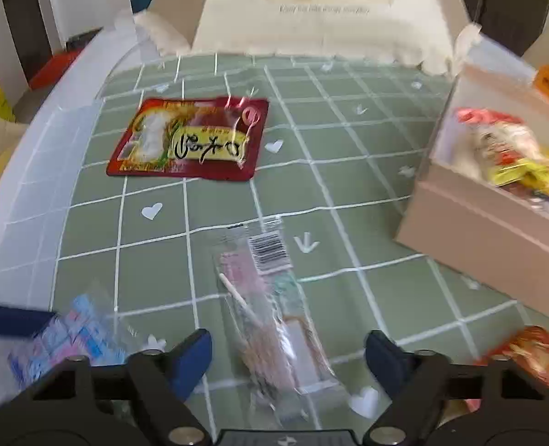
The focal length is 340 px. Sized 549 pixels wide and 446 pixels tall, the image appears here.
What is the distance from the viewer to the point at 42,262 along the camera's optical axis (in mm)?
198

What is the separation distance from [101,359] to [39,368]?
0.038m

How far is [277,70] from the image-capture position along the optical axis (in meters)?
0.371

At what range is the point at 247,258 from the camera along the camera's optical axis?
198 mm

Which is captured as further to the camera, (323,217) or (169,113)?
(169,113)

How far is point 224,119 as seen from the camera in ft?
0.879

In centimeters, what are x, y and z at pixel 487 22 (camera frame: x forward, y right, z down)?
(122.7, 102.8, -102.7)

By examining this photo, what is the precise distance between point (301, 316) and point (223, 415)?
0.065 metres

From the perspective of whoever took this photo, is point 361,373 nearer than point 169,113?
Yes

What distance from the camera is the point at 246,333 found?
0.549ft

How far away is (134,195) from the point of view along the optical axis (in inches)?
9.34

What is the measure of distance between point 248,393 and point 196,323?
46 millimetres

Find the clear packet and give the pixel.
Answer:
(270, 312)

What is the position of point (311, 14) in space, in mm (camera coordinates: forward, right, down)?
(390, 46, -277)

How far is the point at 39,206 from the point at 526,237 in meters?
0.342

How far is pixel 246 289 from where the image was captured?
0.606ft

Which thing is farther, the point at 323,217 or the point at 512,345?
the point at 323,217

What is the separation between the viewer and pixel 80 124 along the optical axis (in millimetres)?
316
